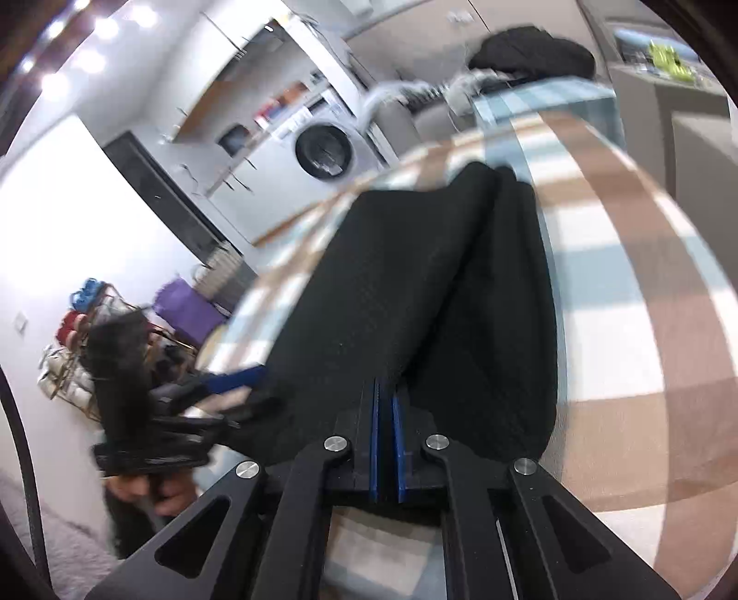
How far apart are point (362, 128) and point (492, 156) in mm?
1496

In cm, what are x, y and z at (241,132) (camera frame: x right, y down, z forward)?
(-133.0, -177.7, 200.8)

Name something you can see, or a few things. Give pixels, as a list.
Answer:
- cluttered shelf rack (78, 351)
- black garment (414, 285)

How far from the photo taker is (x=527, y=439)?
0.389 feet

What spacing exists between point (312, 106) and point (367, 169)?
0.66m

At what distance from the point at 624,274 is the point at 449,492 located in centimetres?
19.0

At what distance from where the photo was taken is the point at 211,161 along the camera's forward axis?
261.5 centimetres

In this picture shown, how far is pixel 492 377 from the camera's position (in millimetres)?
146

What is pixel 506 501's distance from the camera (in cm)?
6.3

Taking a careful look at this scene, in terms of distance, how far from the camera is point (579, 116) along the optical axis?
0.32m

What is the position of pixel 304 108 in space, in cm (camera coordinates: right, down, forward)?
(-56.6, -154.8, 159.4)

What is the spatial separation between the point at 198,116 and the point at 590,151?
3733 millimetres

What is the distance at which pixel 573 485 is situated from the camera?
10.0cm

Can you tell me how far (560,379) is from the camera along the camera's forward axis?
13.9cm

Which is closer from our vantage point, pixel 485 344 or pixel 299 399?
pixel 485 344

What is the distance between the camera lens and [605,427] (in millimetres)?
106

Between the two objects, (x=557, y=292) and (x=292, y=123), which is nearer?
(x=557, y=292)
